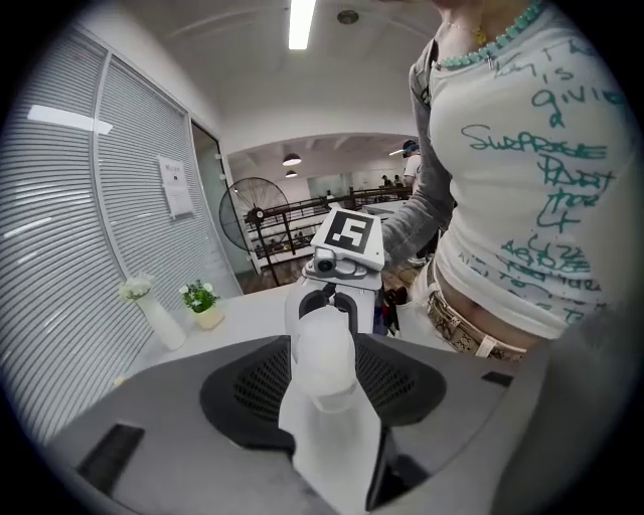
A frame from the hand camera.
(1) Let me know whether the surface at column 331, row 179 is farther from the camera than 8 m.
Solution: No.
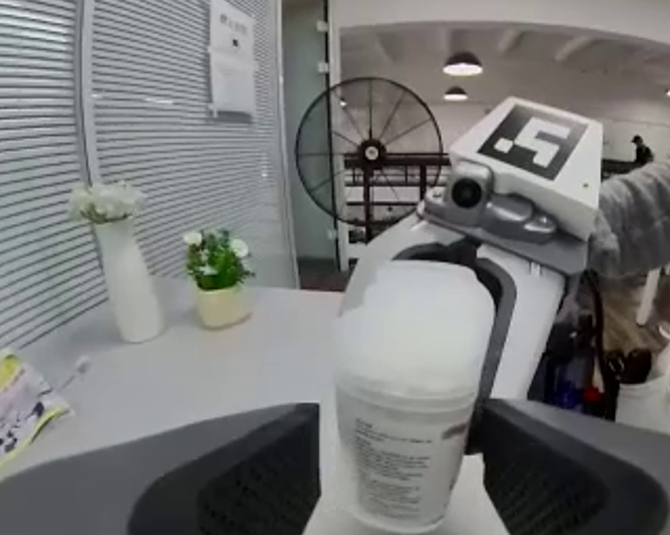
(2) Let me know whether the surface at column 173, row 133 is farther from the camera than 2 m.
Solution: No.
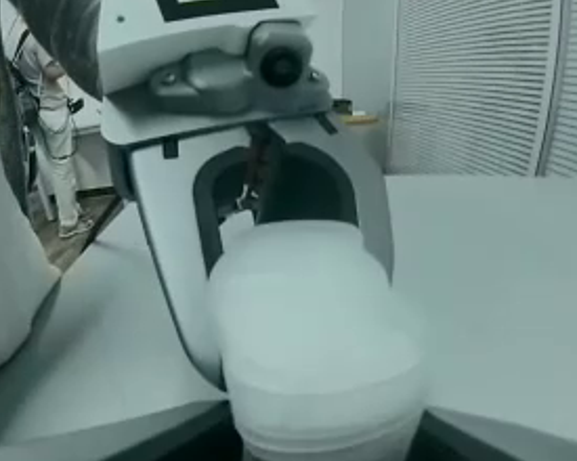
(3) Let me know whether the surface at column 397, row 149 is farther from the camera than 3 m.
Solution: No.
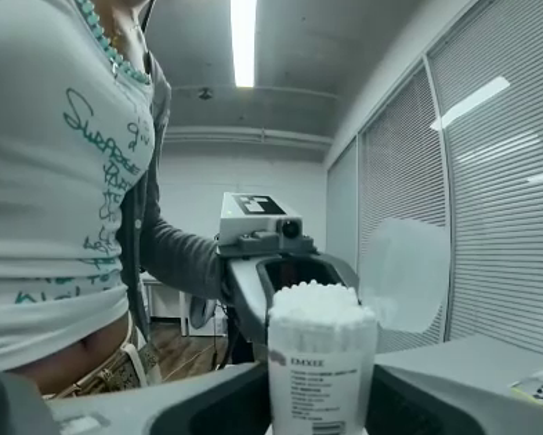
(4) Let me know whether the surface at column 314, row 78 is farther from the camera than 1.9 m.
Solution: Yes.
